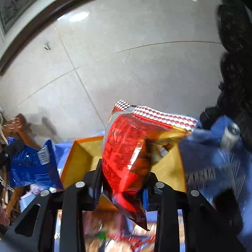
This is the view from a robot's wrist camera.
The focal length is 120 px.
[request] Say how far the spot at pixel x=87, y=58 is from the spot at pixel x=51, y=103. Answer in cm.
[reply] 25.7 centimeters.
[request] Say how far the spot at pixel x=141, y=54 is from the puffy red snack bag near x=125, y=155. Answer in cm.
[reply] 32.9 centimeters.
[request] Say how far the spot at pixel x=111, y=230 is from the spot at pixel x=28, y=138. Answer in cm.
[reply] 50.5 centimeters.
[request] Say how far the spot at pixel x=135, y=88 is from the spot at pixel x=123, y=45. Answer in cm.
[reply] 15.0 centimeters.
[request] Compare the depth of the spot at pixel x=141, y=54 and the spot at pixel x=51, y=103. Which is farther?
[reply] The spot at pixel x=51, y=103.
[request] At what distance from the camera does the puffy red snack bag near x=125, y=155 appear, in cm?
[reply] 7.6 centimeters.
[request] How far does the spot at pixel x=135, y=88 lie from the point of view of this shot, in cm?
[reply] 38.5 centimeters.
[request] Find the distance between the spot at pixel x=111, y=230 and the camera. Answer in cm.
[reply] 22.0 centimeters.
